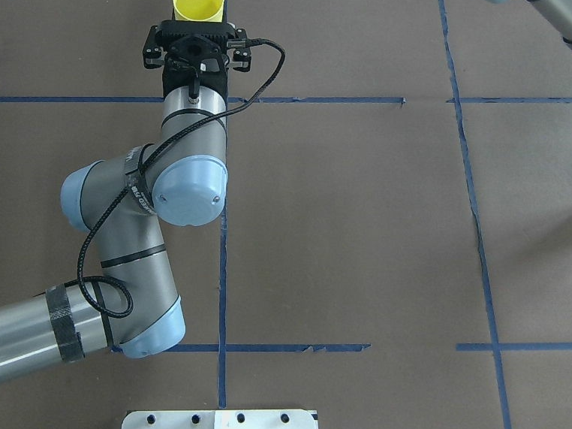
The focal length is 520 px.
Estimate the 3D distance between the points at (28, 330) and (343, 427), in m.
0.448
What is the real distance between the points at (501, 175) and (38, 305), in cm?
71.9
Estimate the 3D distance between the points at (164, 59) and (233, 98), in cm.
23.7
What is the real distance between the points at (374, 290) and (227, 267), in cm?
22.4
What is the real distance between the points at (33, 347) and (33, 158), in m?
0.403
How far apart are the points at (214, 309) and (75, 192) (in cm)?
29.9
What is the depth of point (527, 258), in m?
0.803
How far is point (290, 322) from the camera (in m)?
0.767
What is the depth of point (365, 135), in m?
0.875
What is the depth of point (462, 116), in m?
0.890
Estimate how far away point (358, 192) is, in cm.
84.3
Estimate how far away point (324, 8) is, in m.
0.969
